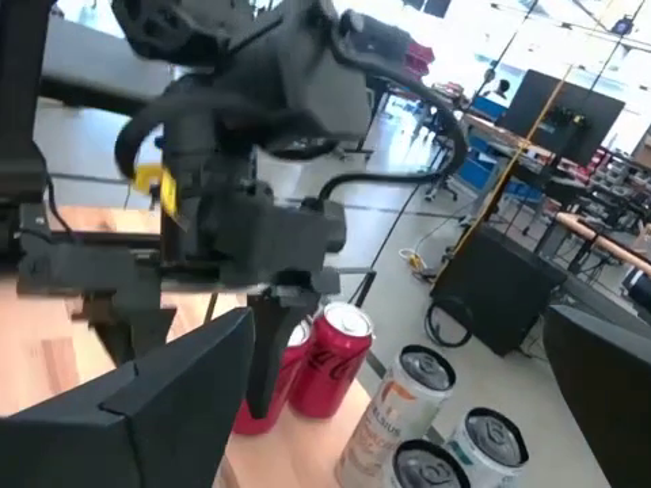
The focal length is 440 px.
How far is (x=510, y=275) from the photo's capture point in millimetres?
2353

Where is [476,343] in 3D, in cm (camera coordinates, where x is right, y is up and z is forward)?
(87.4, -57.4, 246.8)

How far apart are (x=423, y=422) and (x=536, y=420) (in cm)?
204.0

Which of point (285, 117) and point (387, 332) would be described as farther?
point (387, 332)

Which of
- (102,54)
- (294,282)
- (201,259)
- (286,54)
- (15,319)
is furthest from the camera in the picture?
(102,54)

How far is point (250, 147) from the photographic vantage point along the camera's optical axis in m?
0.258

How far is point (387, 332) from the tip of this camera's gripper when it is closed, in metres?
2.229

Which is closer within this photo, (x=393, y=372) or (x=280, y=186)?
(x=393, y=372)

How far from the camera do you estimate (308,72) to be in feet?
0.713

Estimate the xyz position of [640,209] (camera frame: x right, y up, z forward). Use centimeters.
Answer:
(185.1, 20.4, 241.8)

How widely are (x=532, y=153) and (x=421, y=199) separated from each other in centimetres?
179.8

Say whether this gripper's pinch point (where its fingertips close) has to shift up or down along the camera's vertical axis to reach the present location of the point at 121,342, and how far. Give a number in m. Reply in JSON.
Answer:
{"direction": "down", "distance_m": 0.032}

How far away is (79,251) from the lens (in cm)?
20.4

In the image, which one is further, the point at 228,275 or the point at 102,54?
the point at 102,54

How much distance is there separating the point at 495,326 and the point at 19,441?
8.607ft

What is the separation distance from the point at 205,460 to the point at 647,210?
3.018 metres

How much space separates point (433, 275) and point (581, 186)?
1105 millimetres

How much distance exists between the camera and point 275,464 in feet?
1.394

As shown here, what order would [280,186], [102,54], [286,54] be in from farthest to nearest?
[280,186], [102,54], [286,54]

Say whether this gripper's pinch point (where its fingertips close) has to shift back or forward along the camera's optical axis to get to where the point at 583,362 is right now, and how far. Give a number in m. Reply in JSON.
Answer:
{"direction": "back", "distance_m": 0.023}

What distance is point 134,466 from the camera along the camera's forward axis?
0.209ft

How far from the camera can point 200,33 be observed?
0.239 metres

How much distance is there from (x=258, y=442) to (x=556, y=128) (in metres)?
2.702

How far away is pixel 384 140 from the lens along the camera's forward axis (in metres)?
5.657

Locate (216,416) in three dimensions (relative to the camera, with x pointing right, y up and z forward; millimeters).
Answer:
(-21, -34, 87)

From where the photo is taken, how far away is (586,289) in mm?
2334

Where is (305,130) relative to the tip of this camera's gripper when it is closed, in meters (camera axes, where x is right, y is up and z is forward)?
(-0.029, 0.077, 0.119)
